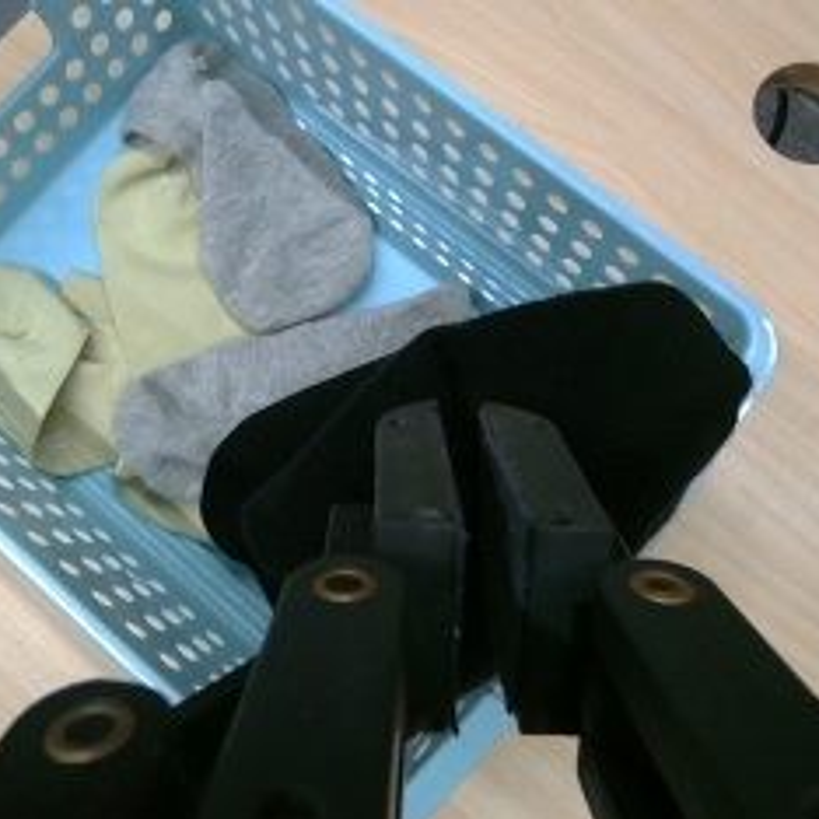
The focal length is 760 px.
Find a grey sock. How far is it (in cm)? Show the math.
Position in the image: (288, 232)
Endpoints: (173, 47), (325, 311)
Size in the image = sqrt((325 - 173)**2 + (311 - 47)**2) = 305 px
Actual size ~ 13.5 cm
Distance from the camera = focal length * actual size / size in the image = 760 * 13.5 / 305 = 33.6 cm
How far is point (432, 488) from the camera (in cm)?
8.5
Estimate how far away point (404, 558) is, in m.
0.078
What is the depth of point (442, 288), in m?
0.310
